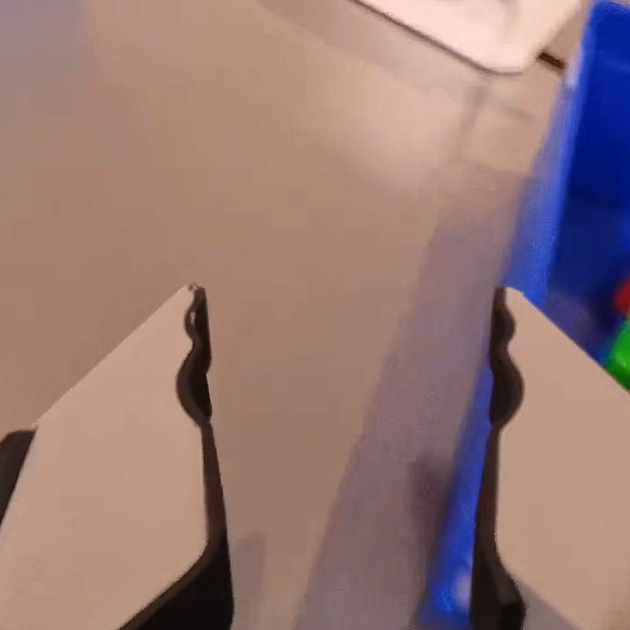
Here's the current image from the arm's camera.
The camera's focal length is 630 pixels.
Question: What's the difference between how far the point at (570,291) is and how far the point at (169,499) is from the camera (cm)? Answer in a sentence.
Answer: Compared with the point at (169,499), the point at (570,291) is farther from the lens by 25.2 centimeters.

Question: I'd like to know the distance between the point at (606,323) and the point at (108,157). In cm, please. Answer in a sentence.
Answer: The point at (606,323) and the point at (108,157) are 27.5 centimeters apart.

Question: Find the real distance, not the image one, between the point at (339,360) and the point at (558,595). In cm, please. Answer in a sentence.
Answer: The distance of the point at (339,360) from the point at (558,595) is about 22.4 centimeters.

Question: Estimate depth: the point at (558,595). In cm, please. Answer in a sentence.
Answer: The depth of the point at (558,595) is 6.5 centimeters.

